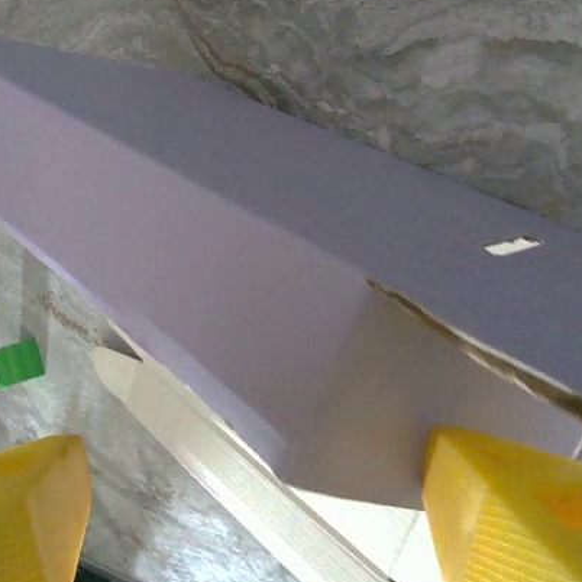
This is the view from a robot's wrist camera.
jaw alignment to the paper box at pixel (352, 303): right by 1.4 cm; up by 2.9 cm
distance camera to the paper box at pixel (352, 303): 8.2 cm
